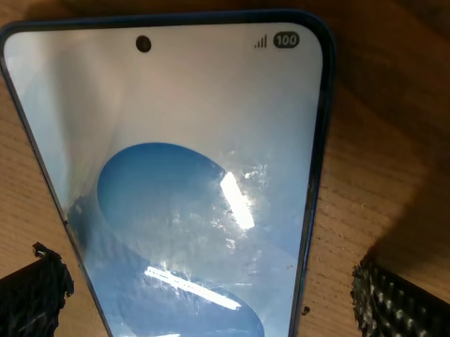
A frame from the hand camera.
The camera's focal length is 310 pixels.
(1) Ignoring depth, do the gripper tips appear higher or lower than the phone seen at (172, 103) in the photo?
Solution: lower
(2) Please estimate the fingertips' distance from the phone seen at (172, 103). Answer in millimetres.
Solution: around 56mm
